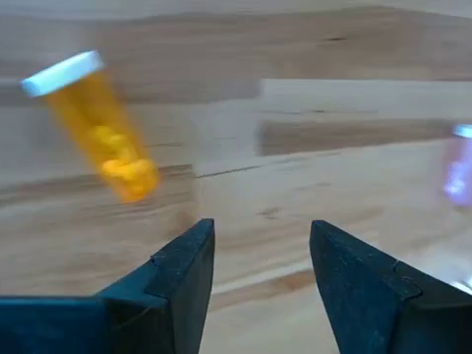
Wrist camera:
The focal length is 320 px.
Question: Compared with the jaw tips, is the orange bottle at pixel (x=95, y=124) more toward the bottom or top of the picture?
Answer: top

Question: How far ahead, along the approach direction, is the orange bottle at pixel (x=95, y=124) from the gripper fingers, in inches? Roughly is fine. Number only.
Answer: 2

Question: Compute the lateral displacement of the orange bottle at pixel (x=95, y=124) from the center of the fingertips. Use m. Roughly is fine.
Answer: 0.07 to the left

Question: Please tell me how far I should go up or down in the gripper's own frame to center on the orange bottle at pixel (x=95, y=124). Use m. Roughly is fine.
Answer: 0.03 up

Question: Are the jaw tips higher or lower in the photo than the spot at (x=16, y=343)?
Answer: higher

